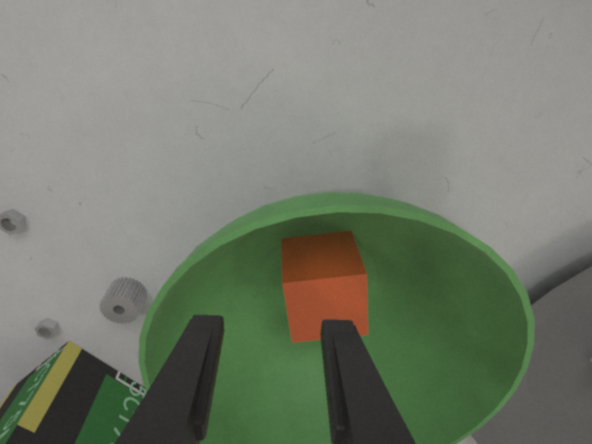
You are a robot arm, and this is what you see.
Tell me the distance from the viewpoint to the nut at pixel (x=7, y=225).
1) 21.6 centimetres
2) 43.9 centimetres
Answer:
1) 21.6 centimetres
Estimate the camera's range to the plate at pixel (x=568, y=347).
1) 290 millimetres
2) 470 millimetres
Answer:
1) 290 millimetres
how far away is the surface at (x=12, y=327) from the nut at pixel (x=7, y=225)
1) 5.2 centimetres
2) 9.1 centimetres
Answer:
2) 9.1 centimetres
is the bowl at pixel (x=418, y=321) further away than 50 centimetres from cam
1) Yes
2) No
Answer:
2) No
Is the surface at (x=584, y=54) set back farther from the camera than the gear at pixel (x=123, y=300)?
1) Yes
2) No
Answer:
2) No
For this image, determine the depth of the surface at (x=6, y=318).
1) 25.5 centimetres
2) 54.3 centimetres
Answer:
1) 25.5 centimetres
